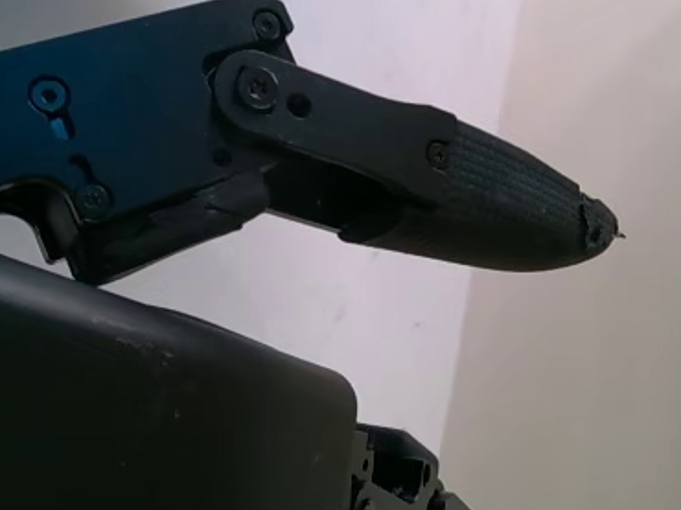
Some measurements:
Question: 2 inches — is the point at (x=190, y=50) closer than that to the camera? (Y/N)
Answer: N

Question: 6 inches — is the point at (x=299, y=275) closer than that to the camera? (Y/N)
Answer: N

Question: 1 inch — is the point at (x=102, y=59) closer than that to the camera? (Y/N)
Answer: N

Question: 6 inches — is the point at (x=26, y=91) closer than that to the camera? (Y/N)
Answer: Y

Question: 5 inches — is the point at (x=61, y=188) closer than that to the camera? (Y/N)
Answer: Y

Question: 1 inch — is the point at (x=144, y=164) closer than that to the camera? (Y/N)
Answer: N

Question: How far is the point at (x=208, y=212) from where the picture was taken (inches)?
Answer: 3.3 inches

